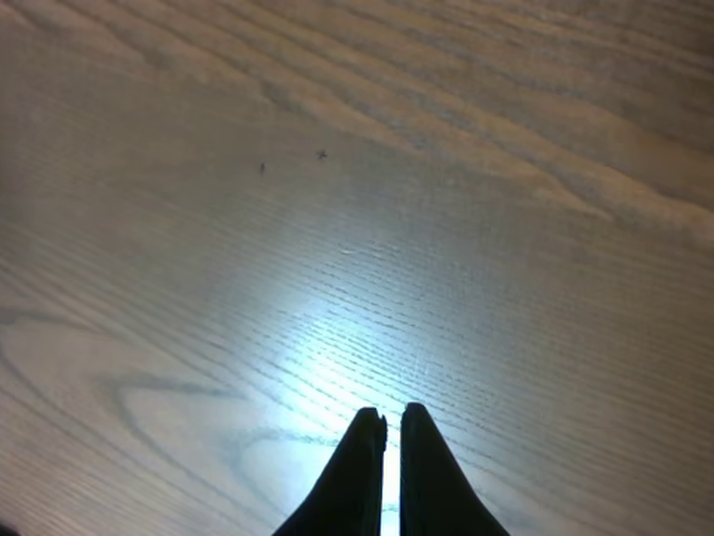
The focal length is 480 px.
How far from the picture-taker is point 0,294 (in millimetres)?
366

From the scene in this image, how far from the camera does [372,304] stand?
28.5 cm

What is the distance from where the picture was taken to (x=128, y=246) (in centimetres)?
32.8

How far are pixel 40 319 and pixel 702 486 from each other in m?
0.434

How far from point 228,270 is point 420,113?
151 millimetres

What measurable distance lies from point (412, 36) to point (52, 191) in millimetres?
259

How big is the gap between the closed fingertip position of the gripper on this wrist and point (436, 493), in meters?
0.034

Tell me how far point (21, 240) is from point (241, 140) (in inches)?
7.28

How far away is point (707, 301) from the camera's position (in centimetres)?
23.3

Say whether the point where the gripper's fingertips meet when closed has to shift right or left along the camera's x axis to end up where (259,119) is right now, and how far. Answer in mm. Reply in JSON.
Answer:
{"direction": "left", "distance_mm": 63}

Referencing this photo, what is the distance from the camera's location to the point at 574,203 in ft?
0.804

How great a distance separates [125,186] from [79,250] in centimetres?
5.9

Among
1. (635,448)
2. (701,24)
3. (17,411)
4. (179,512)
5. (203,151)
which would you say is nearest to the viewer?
(701,24)

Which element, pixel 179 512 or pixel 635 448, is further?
pixel 179 512

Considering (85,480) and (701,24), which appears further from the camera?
(85,480)

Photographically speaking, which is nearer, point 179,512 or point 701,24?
point 701,24

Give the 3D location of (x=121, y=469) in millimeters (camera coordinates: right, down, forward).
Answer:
(-169, 145, 359)

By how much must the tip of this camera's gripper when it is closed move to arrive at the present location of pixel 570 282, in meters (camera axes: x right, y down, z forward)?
(0.108, -0.027, 0.157)

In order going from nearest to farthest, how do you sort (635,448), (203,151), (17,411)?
(635,448)
(203,151)
(17,411)

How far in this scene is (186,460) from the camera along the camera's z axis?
0.341 meters

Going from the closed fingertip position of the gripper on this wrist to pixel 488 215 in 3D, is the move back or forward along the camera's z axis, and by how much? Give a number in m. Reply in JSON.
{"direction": "forward", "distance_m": 0.164}

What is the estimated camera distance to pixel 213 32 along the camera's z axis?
28.8cm

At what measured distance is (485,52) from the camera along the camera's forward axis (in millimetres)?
247

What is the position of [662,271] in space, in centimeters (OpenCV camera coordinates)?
(15.8, 0.2, 23.8)

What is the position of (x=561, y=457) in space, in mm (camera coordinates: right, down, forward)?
(117, 108, 267)

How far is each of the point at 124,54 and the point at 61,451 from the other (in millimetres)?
286

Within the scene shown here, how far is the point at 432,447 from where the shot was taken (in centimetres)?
7.4
